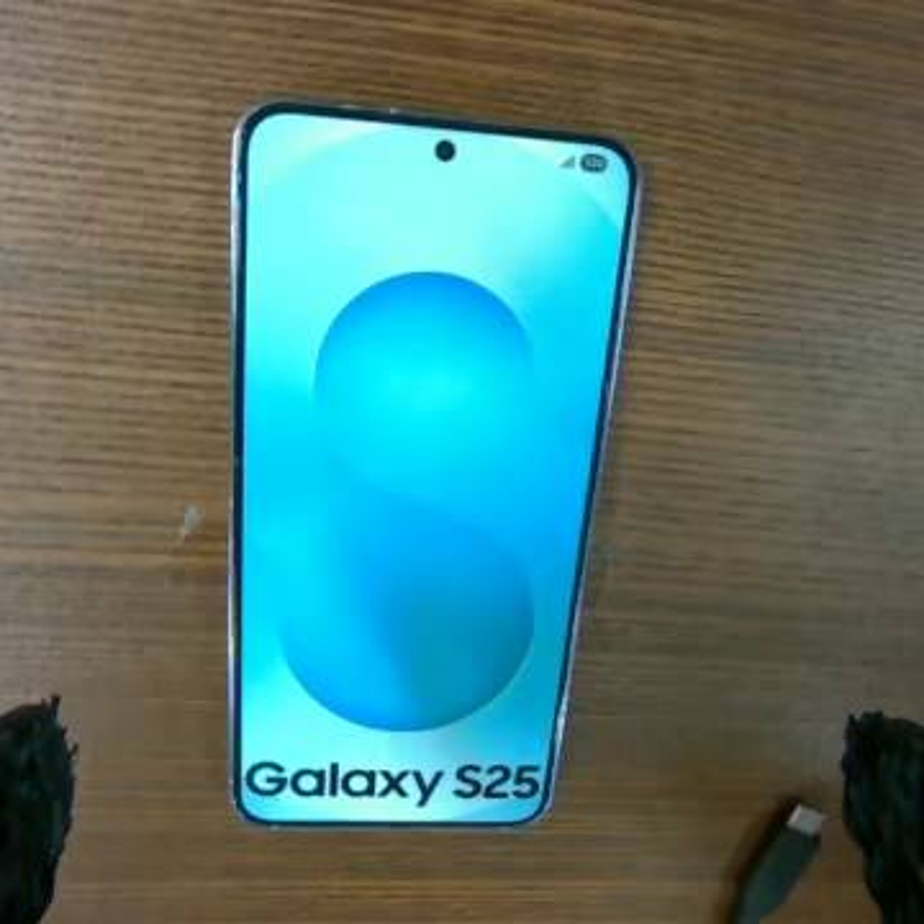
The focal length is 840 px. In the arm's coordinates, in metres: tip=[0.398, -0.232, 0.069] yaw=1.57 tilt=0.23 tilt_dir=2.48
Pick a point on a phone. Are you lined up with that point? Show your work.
Phone: pixel (435, 229)
Where the gripper would land: (417, 538)
Offset right in the image: about 0.004 m
Offset up in the image: about 0.059 m
Image right, in the arm's axes = (cos(yaw), sin(yaw)) = (cos(1.57), sin(1.57)) = (0.001, 1.000)
Image up, in the arm's axes = (-sin(yaw), cos(yaw)) = (-1.000, 0.001)
Move = offset right * image right + offset up * image up = 0.004 * (0.001, 1.000) + 0.059 * (-1.000, 0.001) = (-0.059, 0.004) m
Goal = tip + move = (0.398, -0.232) + (-0.059, 0.004) = (0.339, -0.228) m
Distance to move = sqrt((-0.059)^2 + 0.004^2) = 0.059 m
Lined up (within 0.02 m)? 0.059 >= 0.02, so no
